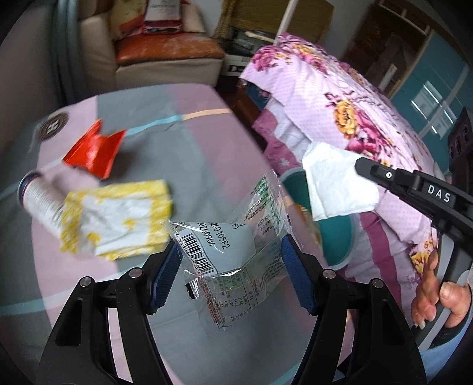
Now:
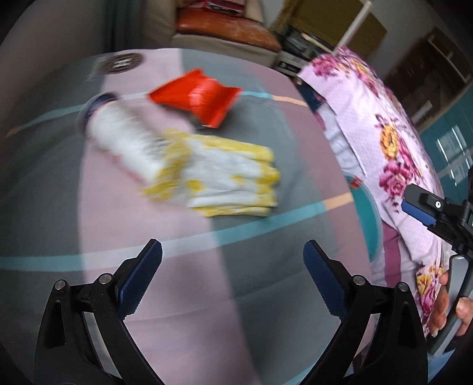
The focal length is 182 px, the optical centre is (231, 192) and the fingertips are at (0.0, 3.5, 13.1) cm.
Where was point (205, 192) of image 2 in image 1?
[102, 241]
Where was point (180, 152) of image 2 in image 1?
[73, 214]
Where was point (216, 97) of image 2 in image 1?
[103, 150]
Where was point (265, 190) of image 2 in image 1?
[158, 227]
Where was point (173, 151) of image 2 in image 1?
[67, 215]
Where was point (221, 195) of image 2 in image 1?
[116, 240]
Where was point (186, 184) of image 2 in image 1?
[87, 237]
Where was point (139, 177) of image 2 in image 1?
[56, 238]
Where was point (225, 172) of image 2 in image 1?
[116, 219]
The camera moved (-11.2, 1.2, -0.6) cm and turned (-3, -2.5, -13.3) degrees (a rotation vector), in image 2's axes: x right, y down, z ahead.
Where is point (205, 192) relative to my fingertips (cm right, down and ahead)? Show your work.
In image 1: (102, 241)
Lens distortion: too large to triangulate
Depth ≈ 16.6 cm
Right of the camera = (x - centre x) · depth / focal length = (205 - 231) · 16.6 / 182 = -2.4 cm
Down from the camera = (y - centre y) · depth / focal length = (192 - 192) · 16.6 / 182 = 0.0 cm
Offset = (right, down, depth) - fingertips = (-2.4, 0.0, 16.6) - (0.0, 3.5, 13.1) = (-2.4, -3.5, 3.5) cm
Between the fingers? no
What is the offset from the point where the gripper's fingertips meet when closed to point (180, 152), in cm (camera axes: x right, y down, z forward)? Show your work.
In image 1: (73, 214)
Lens distortion: too large to triangulate
Depth ≈ 14.4 cm
Right of the camera ≈ -4.2 cm
Down from the camera ≈ -3.3 cm
Offset = (right, down, depth) - fingertips = (-4.2, -3.3, 14.4) - (0.0, 3.5, 13.1) = (-4.2, -6.8, 1.3) cm
Between the fingers? no
